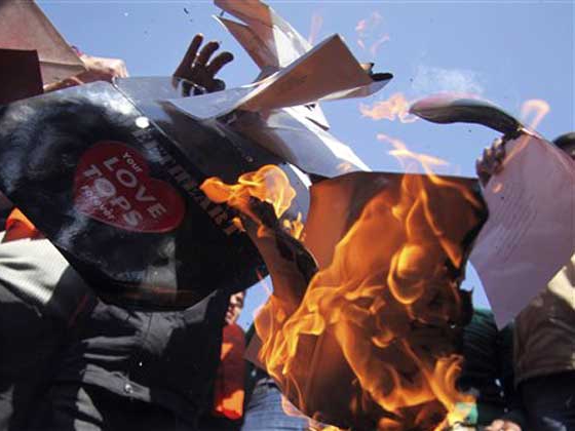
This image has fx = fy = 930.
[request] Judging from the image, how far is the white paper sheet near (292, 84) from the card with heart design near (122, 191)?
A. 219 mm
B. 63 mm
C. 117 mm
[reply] A
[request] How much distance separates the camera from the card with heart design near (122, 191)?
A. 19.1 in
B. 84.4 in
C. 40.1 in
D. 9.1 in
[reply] C
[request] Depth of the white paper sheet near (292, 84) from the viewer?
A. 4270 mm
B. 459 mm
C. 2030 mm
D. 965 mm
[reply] D
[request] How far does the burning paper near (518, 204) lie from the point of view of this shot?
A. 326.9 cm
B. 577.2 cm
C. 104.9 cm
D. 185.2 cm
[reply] C
